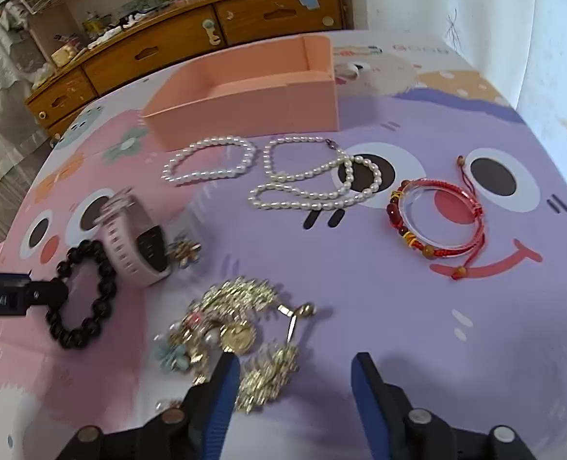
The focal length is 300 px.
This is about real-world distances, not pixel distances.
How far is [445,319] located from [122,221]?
18.3 centimetres

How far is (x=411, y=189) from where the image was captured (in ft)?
0.604

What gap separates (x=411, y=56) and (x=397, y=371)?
1.226ft

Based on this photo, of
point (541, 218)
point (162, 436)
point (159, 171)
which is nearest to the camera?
point (162, 436)

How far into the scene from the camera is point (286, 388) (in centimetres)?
13.1

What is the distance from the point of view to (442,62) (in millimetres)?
303

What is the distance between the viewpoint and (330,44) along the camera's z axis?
0.800ft

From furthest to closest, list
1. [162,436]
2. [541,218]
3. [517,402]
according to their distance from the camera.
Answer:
[541,218] > [517,402] > [162,436]

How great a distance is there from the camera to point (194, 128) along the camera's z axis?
9.72 inches

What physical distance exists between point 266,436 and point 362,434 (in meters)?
0.047

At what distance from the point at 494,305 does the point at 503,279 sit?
0.019 meters

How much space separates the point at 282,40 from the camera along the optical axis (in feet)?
0.927

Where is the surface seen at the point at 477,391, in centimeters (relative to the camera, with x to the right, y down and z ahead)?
(9.7, 7.6, 10.8)

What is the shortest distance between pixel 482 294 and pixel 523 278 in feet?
0.113

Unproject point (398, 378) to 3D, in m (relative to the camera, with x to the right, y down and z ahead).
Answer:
(0.056, 0.070, 0.123)

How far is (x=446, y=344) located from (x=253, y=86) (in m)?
0.312

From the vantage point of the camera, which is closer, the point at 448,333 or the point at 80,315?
the point at 448,333

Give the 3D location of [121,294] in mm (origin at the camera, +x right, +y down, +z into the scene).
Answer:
(-116, 41, 186)

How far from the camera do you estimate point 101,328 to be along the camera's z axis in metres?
0.171

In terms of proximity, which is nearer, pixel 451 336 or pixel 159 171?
pixel 451 336

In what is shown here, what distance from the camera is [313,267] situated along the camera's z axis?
0.168 metres

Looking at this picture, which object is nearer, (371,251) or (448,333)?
(448,333)

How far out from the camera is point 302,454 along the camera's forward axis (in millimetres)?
111
